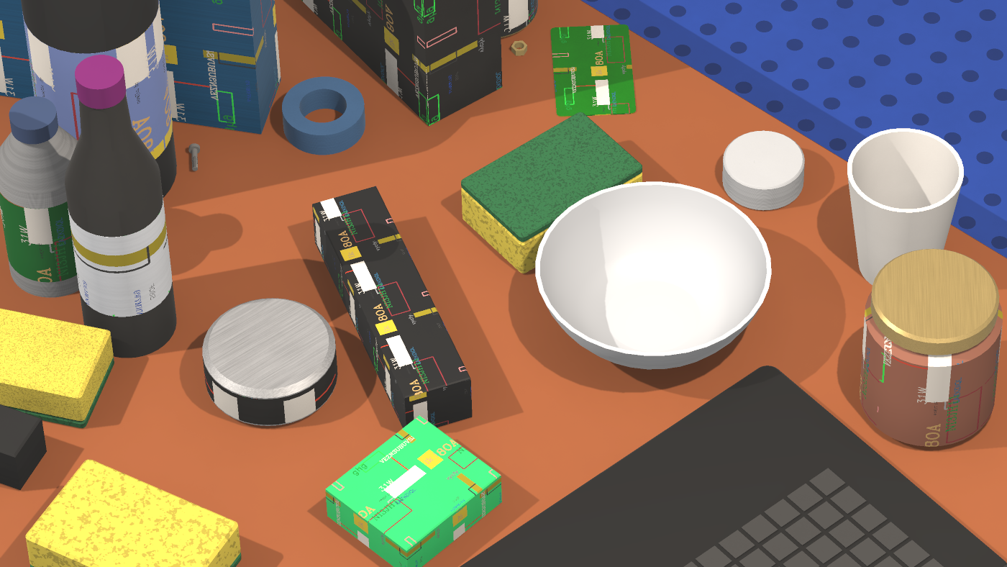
[request] What's the distance from my viewpoint to the spot at pixel (111, 220)? I need it in feet.
[reply] 8.8 feet
[request] how far away is the bolt at pixel (194, 152) from the camera in this shot
I need it in feet.
[reply] 9.5 feet
[request] The cylinder at pixel (763, 170) closer than 20 feet to the lens?
[reply] yes
[request] Find the depth of the can at pixel (270, 361). I need it in feet.
[reply] 8.9 feet
[request] How far is the cylinder at pixel (763, 170) from the spot at pixel (912, 355)? I need it in feet.
[reply] 0.8 feet
[request] Would you say the jar at pixel (931, 347) sits under 17 feet away from the camera?
[reply] yes
